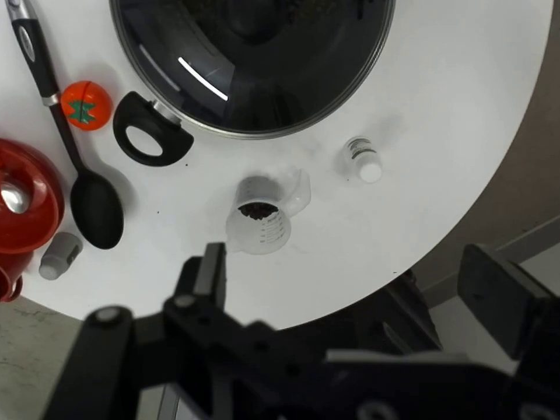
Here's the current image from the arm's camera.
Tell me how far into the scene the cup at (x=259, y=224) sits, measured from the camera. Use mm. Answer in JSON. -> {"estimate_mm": 602}
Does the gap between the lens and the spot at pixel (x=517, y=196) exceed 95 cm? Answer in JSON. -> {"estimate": true}
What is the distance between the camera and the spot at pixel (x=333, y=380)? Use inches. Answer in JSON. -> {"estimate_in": 3.2}
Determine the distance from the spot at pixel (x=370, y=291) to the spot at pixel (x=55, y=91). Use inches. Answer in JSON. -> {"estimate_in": 20.9}
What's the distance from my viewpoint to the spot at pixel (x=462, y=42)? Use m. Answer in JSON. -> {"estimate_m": 0.502}
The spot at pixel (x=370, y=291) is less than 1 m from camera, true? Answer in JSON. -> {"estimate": true}
